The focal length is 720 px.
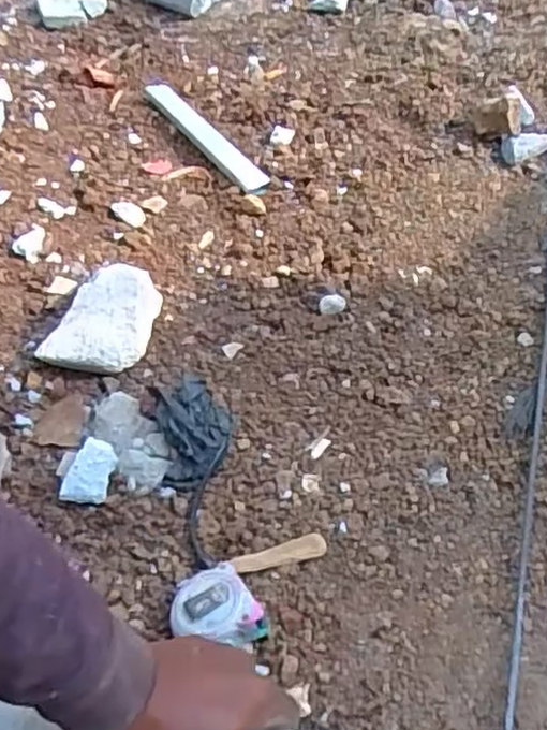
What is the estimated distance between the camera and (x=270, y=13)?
3.790 ft

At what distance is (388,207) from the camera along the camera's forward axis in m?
0.860

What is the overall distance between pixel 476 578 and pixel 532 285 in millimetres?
332

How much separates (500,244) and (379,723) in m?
0.509

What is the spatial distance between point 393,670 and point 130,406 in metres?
0.340

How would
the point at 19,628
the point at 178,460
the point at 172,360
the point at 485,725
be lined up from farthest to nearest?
the point at 172,360
the point at 178,460
the point at 485,725
the point at 19,628

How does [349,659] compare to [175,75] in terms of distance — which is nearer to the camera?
[349,659]

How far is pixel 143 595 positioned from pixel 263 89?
71.8 cm

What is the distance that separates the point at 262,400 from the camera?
2.387ft

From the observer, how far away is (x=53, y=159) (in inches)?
37.79

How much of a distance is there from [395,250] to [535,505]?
32.7 centimetres

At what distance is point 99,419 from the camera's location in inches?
28.37

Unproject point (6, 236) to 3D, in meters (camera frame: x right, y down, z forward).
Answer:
(-0.310, -0.152, 0.851)

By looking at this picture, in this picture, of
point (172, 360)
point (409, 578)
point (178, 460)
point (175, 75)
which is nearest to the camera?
point (409, 578)

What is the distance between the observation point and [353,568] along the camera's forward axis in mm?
626

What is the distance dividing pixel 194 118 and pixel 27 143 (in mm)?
228

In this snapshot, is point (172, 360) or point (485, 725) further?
point (172, 360)

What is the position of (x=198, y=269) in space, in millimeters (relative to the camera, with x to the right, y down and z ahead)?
(-84, -110, 825)

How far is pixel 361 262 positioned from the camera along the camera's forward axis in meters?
0.814

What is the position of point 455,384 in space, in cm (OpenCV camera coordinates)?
(18.3, 1.9, 71.5)

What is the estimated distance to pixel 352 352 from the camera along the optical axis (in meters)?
0.751

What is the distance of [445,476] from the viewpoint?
0.661 metres

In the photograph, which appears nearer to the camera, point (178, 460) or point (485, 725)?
point (485, 725)
